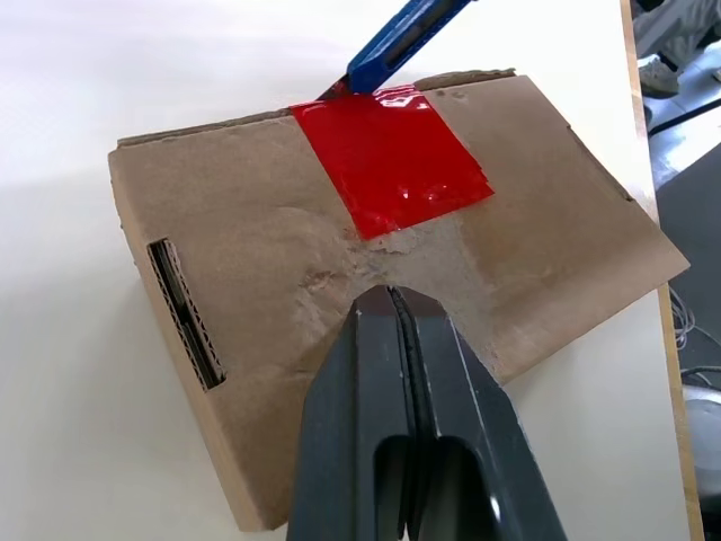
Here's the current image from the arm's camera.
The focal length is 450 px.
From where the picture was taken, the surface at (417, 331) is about 7.5cm away.
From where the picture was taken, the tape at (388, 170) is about 12.7cm away.
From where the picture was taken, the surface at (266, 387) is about 9.0cm away.
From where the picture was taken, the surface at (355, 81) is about 14.1cm away.
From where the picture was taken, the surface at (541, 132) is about 15.7cm away.
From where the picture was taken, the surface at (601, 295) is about 12.8cm away.
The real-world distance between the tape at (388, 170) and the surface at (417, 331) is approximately 6.5cm.
